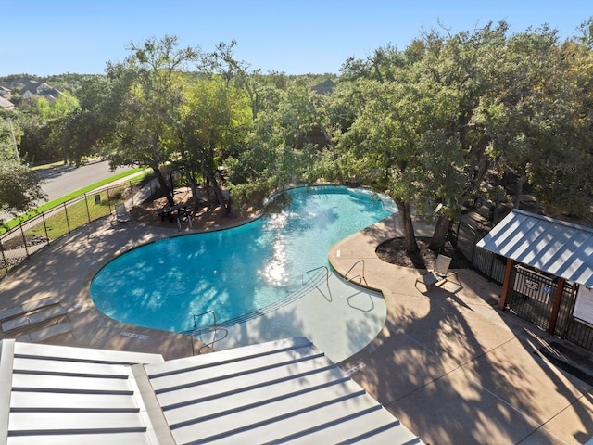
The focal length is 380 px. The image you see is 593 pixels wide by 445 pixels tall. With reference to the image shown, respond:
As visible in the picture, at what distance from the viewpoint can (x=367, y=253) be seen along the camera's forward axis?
15812mm

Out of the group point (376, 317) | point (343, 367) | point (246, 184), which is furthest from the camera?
point (246, 184)

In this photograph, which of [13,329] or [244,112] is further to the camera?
[244,112]

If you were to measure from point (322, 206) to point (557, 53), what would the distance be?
14527 millimetres

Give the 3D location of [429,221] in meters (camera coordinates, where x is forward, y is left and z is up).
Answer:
(12.08, -4.18, 0.04)

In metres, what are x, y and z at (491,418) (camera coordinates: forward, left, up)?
(7.89, -4.01, -4.03)

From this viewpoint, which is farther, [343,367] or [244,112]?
[244,112]

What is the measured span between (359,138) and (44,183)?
12884 mm

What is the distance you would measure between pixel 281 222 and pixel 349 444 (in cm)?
1670

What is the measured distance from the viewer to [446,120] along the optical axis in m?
12.5

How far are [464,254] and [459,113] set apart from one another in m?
5.76

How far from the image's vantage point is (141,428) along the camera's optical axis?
393 cm

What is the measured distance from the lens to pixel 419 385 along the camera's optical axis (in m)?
8.80

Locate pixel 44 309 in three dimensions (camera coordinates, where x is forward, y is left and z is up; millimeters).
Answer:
(12164, 7974, -2746)

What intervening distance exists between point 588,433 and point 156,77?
20550 millimetres

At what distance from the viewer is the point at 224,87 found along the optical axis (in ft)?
62.6

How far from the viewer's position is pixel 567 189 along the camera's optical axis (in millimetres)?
11945

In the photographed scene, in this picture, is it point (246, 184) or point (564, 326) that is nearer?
point (564, 326)

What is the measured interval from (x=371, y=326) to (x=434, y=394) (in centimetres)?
302

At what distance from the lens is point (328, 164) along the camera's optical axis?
14.6 m

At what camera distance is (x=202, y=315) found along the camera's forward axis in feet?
41.4

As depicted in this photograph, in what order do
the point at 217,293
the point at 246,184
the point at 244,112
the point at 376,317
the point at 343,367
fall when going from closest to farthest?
the point at 343,367 < the point at 376,317 < the point at 217,293 < the point at 246,184 < the point at 244,112

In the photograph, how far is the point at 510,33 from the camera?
20500 mm
